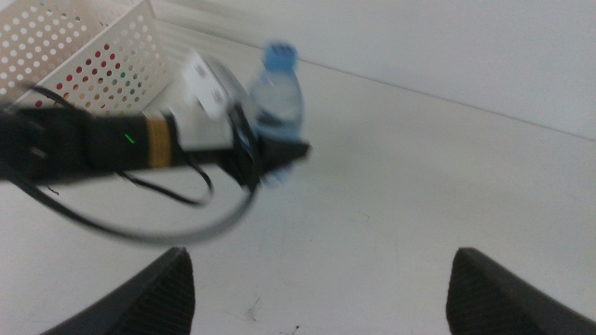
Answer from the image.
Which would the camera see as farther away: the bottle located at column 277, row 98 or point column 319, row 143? Point column 319, row 143 is the farther one.
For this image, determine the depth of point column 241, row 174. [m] The depth is 0.409 metres.
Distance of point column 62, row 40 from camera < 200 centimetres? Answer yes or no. Yes
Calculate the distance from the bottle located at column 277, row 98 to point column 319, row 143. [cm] I'd say 18.0 centimetres.
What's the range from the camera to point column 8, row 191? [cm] It's about 57.5 centimetres away.
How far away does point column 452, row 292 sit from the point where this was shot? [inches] Estimated at 4.6 inches.
